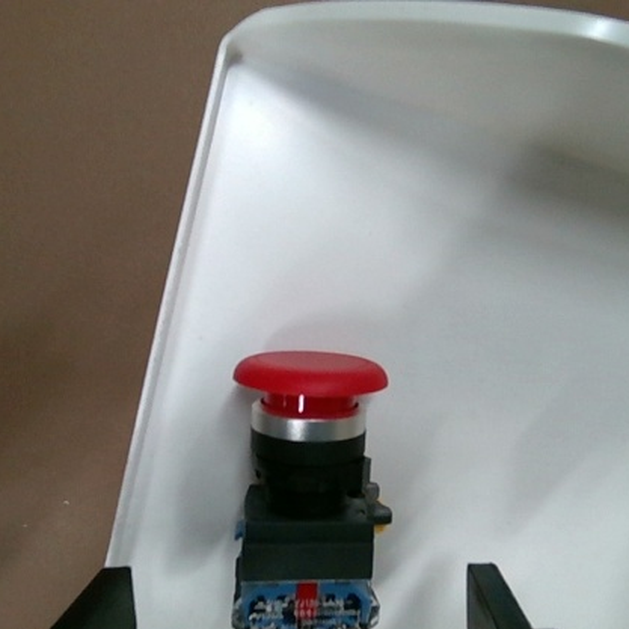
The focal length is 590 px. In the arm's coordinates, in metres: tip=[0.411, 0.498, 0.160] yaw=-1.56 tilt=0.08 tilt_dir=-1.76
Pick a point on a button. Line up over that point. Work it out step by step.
Button: pixel (306, 506)
Spot straight below the gripper: (299, 576)
Gap right in the picture ≈ 0.002 m
Gap up in the picture ≈ 0.023 m
Picture right, in the arm's axes = (cos(yaw), sin(yaw)) = (cos(-1.56), sin(-1.56)) = (0.011, -1.000)
Picture up, in the arm's axes = (-sin(yaw), cos(yaw)) = (1.000, 0.011)
Move = gap right × picture right + gap up × picture up = 0.002 × (0.011, -1.000) + 0.023 × (1.000, 0.011) = (0.023, -0.002) m
New position = tip + move = (0.411, 0.498) + (0.023, -0.002) = (0.434, 0.496) m
Distance to move = √(0.023² + (-0.002)²) = 0.023 m
Already lined up (within 0.02 m)? 0.023 ≥ 0.02, so no
